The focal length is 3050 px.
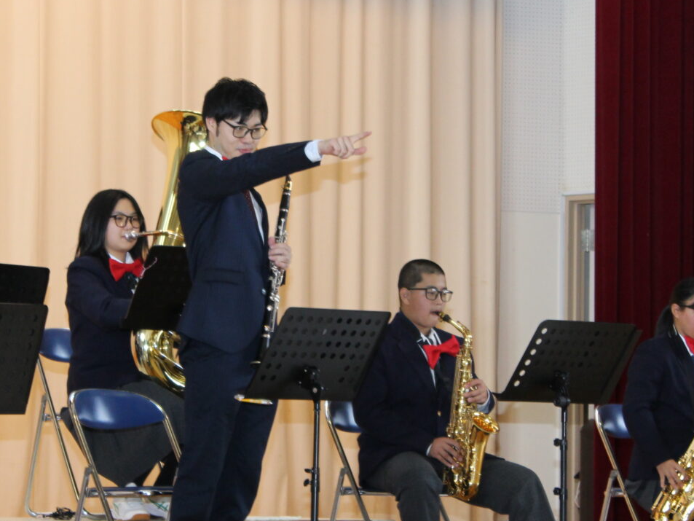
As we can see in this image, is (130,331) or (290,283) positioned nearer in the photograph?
(130,331)

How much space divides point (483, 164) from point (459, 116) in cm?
30

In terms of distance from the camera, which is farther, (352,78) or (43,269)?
(352,78)

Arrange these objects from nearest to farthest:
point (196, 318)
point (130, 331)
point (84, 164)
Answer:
1. point (196, 318)
2. point (130, 331)
3. point (84, 164)

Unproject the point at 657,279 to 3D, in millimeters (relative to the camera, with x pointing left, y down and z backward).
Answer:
(-1577, 96, -15535)

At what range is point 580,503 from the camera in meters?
15.6

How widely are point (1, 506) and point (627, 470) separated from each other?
3287mm

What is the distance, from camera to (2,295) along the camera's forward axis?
9004 millimetres

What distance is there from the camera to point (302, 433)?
595 inches

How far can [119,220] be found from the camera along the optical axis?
34.7 feet

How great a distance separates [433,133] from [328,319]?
7266 millimetres

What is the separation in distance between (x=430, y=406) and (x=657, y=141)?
17.7 feet

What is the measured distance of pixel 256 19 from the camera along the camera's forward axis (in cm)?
1521

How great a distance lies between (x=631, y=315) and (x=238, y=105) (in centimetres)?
741

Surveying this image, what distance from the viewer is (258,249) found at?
341 inches

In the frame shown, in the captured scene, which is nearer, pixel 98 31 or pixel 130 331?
pixel 130 331

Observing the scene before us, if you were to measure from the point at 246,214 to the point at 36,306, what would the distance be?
2.90ft

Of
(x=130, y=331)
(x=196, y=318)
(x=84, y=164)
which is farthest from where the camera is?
(x=84, y=164)

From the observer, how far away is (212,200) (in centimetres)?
841

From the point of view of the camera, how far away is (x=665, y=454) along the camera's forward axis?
1090 centimetres

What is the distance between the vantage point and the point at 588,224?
16864 millimetres

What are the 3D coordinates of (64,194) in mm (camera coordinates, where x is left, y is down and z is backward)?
(1323, -307, -14239)

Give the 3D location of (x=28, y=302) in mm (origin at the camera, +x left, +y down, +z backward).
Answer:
(945, 123, -9030)
